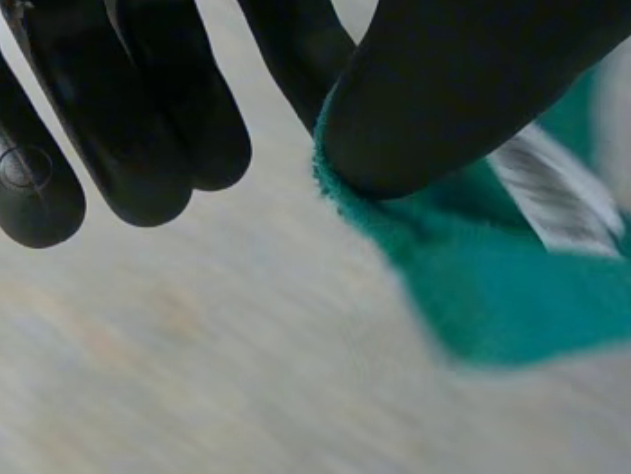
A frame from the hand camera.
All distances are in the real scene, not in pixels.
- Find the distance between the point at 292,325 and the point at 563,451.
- 22.3 cm
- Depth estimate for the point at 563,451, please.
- 55.8 cm
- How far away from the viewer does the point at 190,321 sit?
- 56.4 cm
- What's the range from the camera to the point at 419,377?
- 56.3 cm
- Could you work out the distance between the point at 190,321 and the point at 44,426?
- 14.7 cm
